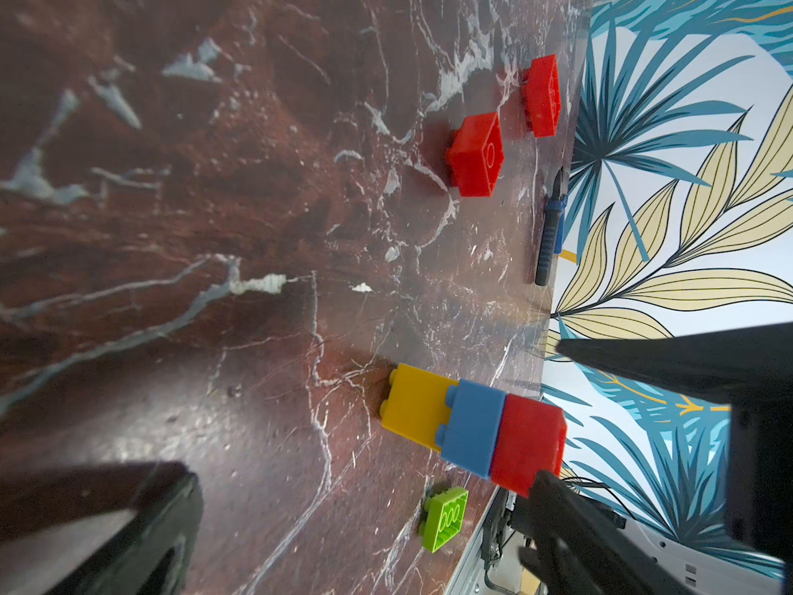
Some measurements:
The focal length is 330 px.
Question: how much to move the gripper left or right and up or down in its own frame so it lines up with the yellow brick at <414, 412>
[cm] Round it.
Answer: The alignment correction needed for the yellow brick at <414, 412> in the tool frame is 2 centimeters to the right and 3 centimeters down.

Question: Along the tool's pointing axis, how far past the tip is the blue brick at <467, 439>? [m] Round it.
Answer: Along the tool axis, the blue brick at <467, 439> sits beyond the tool tip by 0.03 meters.

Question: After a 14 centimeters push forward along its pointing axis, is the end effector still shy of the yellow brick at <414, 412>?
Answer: No.

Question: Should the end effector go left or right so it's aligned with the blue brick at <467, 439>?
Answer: In the photo, the blue brick at <467, 439> is found to the right of the gripper.

